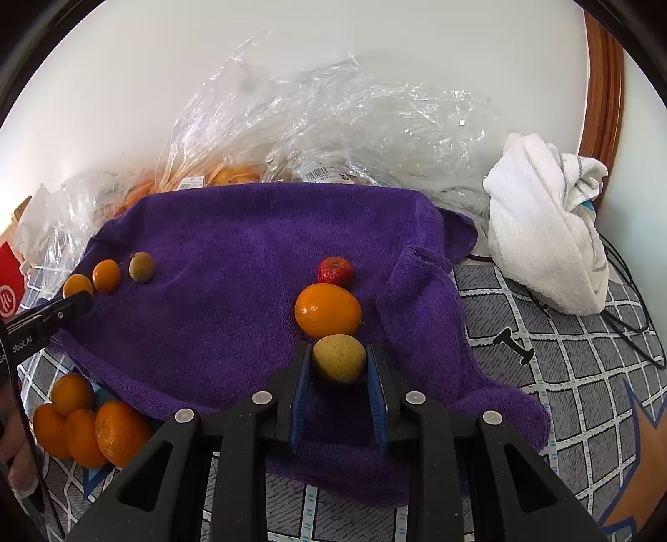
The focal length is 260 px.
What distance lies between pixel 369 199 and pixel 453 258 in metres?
0.087

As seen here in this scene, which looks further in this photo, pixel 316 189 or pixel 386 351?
pixel 316 189

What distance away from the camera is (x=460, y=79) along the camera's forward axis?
24.1 centimetres

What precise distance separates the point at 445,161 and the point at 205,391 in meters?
0.322

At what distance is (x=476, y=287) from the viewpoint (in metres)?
0.170

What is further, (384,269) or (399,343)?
(384,269)

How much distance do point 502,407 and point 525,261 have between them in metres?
0.121

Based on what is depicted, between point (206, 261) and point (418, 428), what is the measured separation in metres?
0.201

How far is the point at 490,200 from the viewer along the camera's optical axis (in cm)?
21.7

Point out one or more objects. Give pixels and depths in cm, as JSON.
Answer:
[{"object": "small yellow fruit", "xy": [339, 357], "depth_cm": 10.6}, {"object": "crumpled white cloth", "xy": [546, 225], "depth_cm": 13.7}, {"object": "purple towel", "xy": [234, 249], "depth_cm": 20.8}, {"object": "small red fruit", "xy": [335, 271], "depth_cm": 16.1}]

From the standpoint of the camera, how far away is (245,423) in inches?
2.45

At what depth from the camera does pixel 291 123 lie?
0.906ft

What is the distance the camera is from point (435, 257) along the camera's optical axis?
13.7 centimetres

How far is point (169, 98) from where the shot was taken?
0.263 metres

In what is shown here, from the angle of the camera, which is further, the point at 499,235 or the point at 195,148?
the point at 195,148

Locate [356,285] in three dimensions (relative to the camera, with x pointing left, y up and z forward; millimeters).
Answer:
(-12, -1, 176)

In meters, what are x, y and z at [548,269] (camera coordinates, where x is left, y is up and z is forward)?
(-0.147, 0.010, 0.134)

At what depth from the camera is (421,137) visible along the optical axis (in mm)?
253
